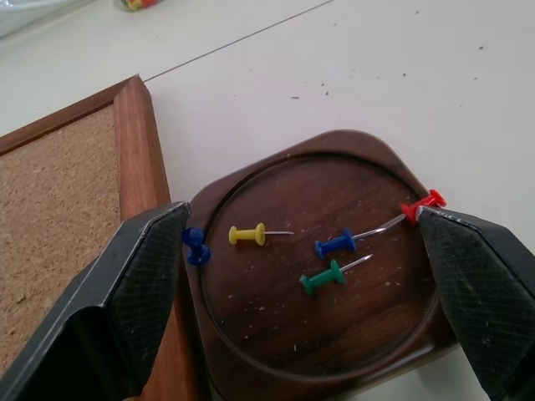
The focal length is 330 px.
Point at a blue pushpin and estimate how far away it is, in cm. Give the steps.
Position in the image: (344, 241)
Edges: (318, 254), (352, 238)
Apparent size = √((352 − 318)² + (254 − 238)²) = 38 px
Actual size ≈ 1.4 cm
Depth = focal length × actual size / apparent size = 330 × 1.4 / 38 = 12.2 cm
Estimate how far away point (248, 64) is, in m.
0.215
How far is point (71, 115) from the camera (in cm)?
22.3
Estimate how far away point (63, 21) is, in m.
0.371
